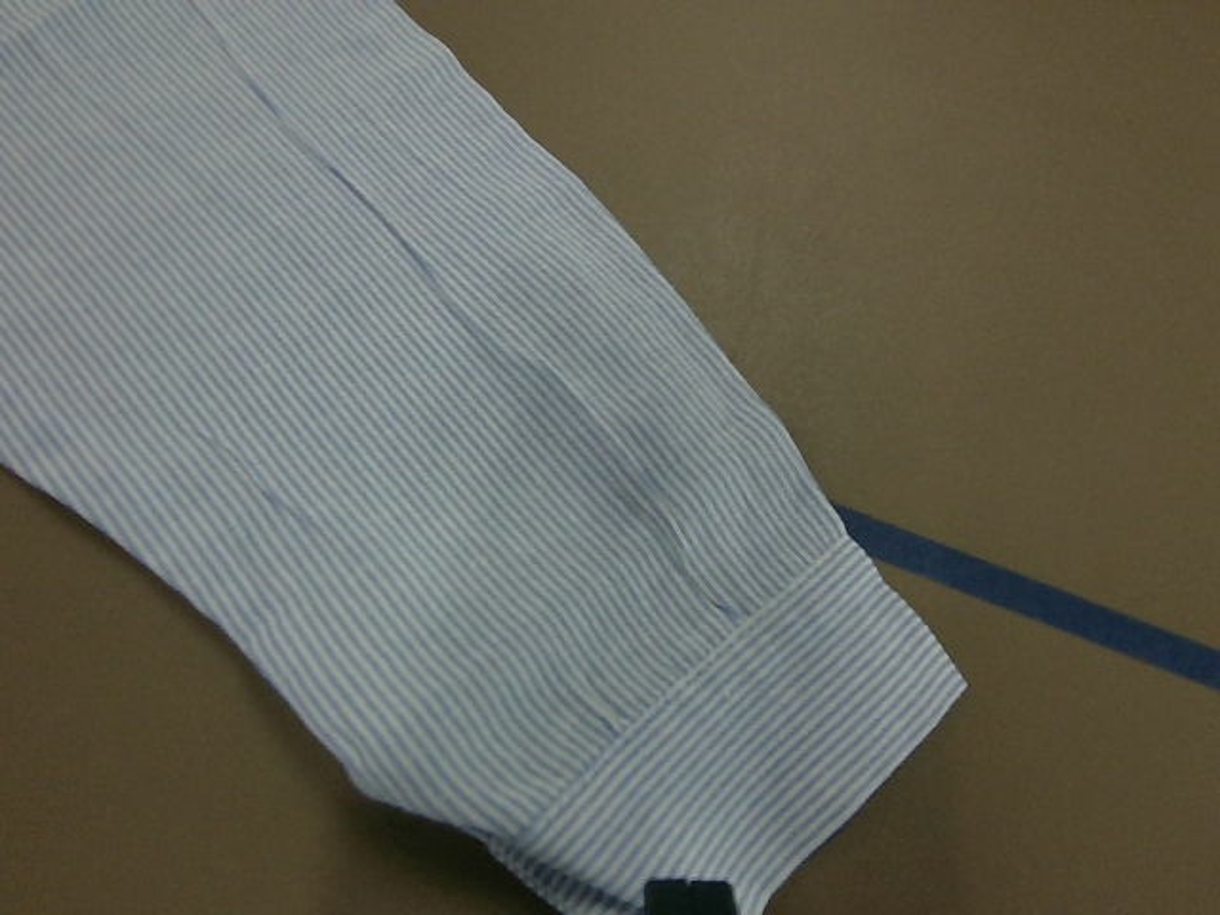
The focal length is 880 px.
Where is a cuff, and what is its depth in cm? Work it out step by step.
Pixel: (769, 744)
Edges: (669, 691), (809, 853)
Span in pixels = sqrt((809 - 669)**2 + (853 - 691)**2) = 214 px
Actual span ~ 4.2 cm
Depth = focal length * actual span / span in pixels = 880 * 4.2 / 214 = 17.3 cm
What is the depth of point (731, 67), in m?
0.267
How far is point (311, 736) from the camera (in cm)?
17.9
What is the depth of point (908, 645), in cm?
19.8
